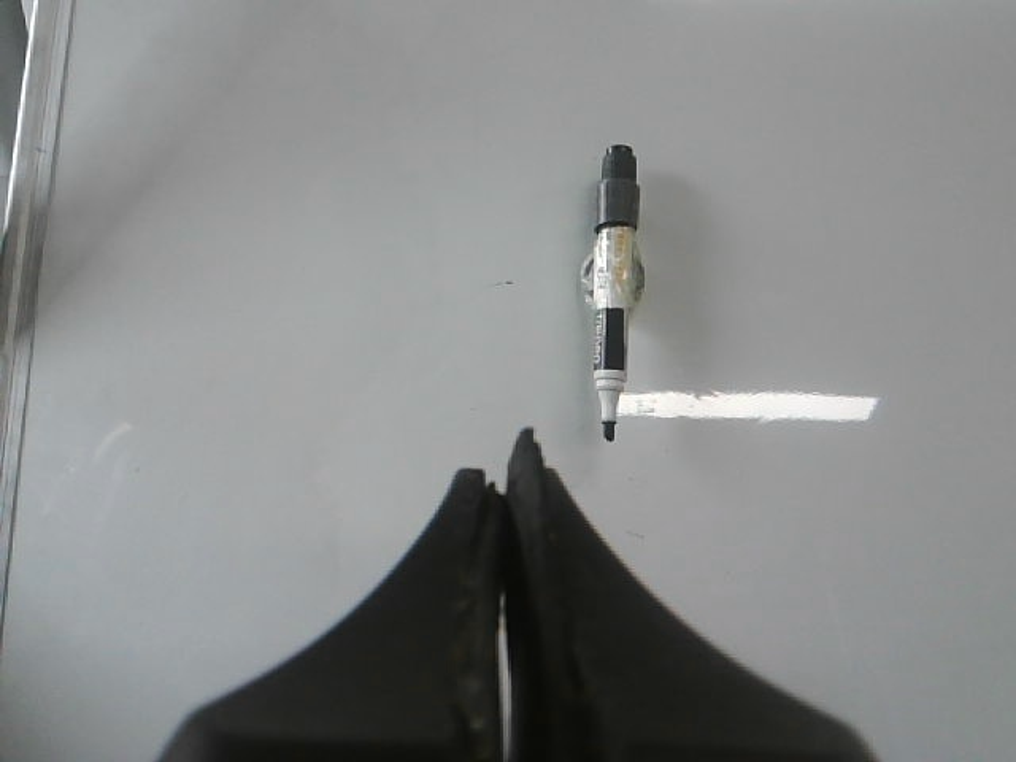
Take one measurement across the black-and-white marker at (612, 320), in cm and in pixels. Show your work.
True size ≈ 13.6 cm
Endpoints: (612, 145), (612, 440)
Size in the image = 440 − 145 = 295 px
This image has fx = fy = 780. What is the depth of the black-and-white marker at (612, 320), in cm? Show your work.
Depth = focal length × true size / size in the image = 780 × 13.6 / 295 = 36.0 cm
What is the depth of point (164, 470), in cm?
37.1
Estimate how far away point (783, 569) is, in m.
0.35
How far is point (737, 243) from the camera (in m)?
0.37
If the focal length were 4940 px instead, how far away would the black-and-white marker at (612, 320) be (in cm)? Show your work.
Depth = focal length × true size / size in the image = 4940 × 13.6 / 295 = 227.7 cm
